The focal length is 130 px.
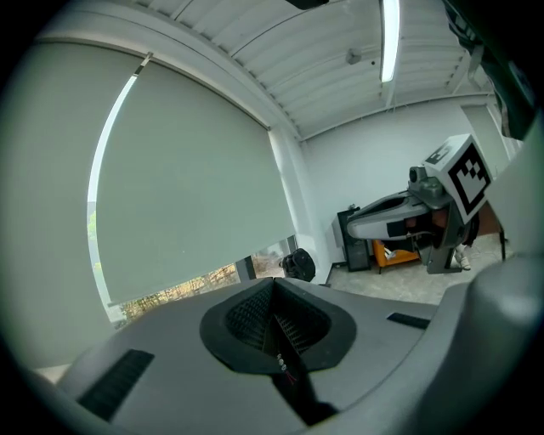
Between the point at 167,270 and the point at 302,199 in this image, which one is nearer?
the point at 167,270

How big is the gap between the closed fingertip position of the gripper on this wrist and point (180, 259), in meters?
0.73

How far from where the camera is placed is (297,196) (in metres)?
1.98

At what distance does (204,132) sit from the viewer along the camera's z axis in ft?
2.98

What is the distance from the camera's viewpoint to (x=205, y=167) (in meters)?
0.87

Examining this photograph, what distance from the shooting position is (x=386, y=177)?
2269mm

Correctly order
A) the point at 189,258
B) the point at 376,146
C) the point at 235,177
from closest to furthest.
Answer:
the point at 189,258 → the point at 235,177 → the point at 376,146

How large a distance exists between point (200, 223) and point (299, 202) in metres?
1.51

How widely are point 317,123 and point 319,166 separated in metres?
1.08

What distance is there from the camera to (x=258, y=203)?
1.34 meters

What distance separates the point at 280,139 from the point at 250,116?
639 millimetres

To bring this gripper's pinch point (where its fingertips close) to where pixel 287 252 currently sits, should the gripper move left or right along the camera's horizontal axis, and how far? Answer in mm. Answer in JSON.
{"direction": "right", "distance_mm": 184}

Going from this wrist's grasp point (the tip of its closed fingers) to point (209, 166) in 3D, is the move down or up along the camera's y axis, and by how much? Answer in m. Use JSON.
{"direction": "up", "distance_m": 0.417}

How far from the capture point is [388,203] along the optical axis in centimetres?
15.6

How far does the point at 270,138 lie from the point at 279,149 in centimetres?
31.1

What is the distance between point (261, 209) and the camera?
1350 mm

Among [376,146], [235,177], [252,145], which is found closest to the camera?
[235,177]

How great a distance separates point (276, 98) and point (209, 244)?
2.53 metres

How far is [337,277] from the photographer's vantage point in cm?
218.9

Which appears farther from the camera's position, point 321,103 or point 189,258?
point 321,103

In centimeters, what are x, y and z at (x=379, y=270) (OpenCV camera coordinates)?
(184.8, 102.2, 182.8)

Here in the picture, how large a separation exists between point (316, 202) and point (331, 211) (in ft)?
1.38

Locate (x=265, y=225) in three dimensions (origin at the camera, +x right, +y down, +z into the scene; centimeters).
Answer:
(-11.2, 12.4, 133.6)

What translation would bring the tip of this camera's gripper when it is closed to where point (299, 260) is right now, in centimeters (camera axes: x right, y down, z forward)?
(29.3, 55.1, 148.2)

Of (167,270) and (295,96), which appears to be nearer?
(167,270)

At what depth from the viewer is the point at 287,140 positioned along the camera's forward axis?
214.0 centimetres

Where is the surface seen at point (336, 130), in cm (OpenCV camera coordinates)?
(148.4, -207.4, 269.8)
